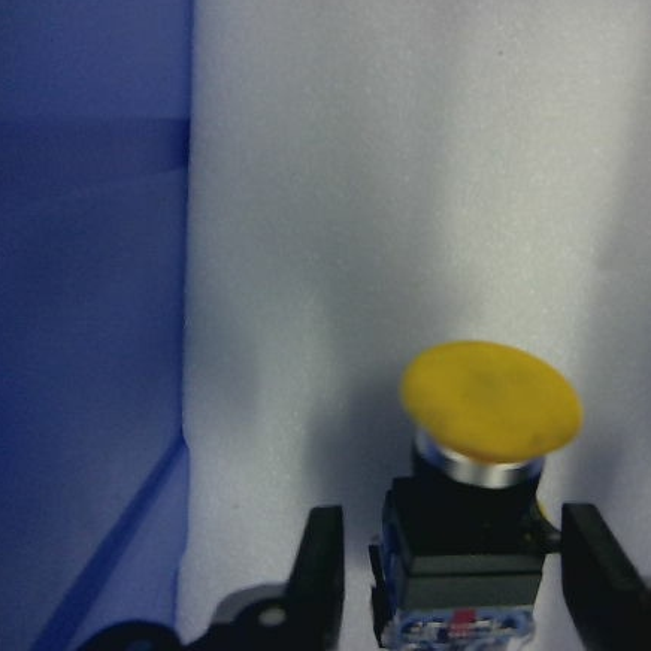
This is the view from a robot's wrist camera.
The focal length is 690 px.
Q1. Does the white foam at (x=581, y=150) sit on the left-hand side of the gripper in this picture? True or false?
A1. False.

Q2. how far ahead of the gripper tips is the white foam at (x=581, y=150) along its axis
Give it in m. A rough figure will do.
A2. 0.02 m.

